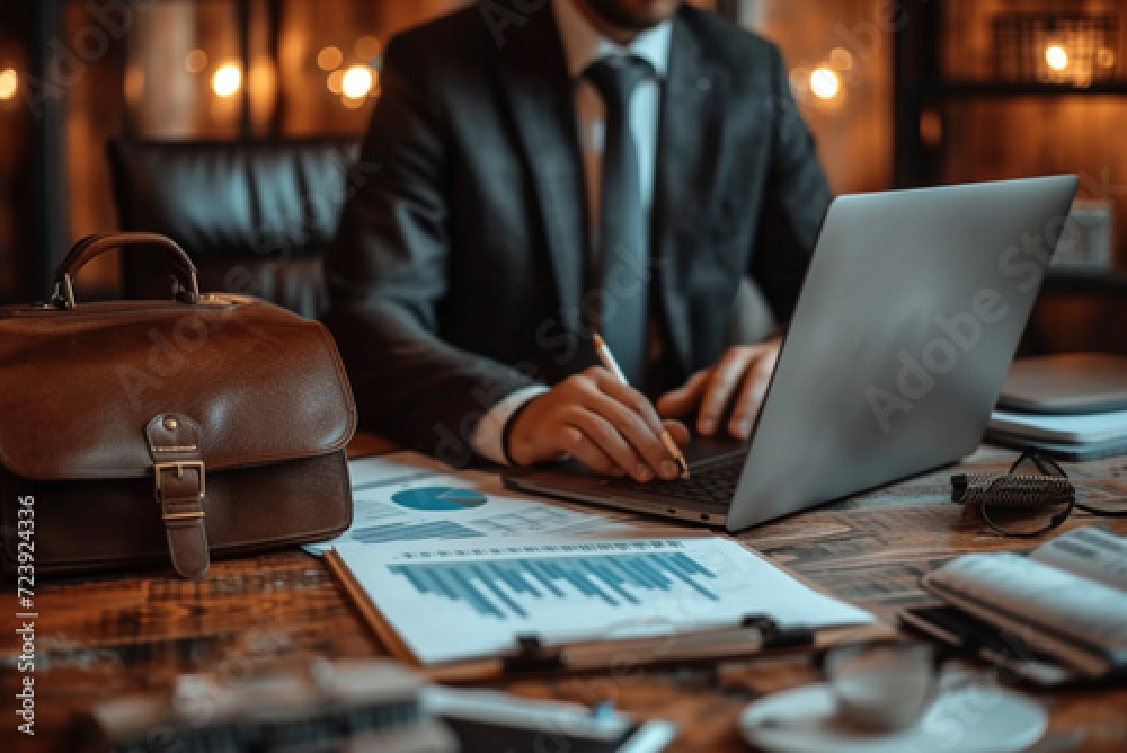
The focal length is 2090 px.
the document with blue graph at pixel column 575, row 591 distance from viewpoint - 1.17 metres.
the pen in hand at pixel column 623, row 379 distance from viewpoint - 1.52 metres.
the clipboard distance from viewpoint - 1.07 metres.
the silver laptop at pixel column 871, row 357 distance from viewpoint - 1.35 metres.
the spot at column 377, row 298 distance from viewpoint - 1.85 metres.
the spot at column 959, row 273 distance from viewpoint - 1.39 metres.
